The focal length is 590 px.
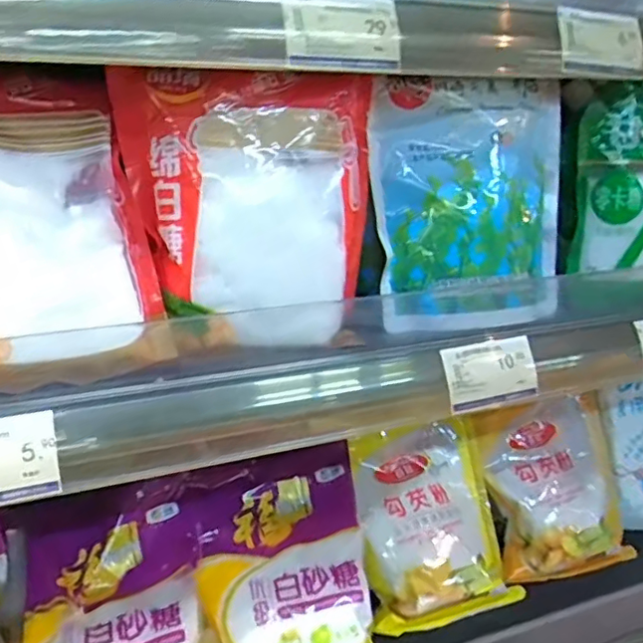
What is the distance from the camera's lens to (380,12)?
323 mm

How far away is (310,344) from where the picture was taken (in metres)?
0.356

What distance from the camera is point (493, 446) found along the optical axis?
1.812 feet

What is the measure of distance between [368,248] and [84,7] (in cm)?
21.2

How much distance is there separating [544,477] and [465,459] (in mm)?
79

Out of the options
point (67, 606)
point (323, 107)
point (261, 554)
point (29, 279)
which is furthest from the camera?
point (261, 554)

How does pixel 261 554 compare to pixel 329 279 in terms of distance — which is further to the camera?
pixel 261 554

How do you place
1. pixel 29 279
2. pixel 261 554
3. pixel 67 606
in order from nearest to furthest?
pixel 29 279 < pixel 67 606 < pixel 261 554

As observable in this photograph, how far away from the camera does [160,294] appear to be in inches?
13.29

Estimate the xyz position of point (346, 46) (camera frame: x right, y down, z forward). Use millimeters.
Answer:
(13, -145, 313)

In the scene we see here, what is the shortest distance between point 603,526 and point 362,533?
0.247 m

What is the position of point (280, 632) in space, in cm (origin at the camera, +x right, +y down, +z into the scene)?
(-2.8, 21.4, 40.8)

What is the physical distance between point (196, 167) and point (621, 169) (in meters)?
0.304

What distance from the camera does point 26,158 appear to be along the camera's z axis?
31.1 cm

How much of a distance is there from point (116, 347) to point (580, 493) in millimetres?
452

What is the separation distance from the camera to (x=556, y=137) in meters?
0.410

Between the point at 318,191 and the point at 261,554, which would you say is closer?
the point at 318,191

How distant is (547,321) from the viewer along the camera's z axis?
421 millimetres

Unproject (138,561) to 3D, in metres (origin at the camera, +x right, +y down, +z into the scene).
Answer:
(-0.137, 0.180, 0.444)

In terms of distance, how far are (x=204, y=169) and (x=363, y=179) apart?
0.096 metres

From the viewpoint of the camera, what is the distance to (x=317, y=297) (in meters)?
0.353

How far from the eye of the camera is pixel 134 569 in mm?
441
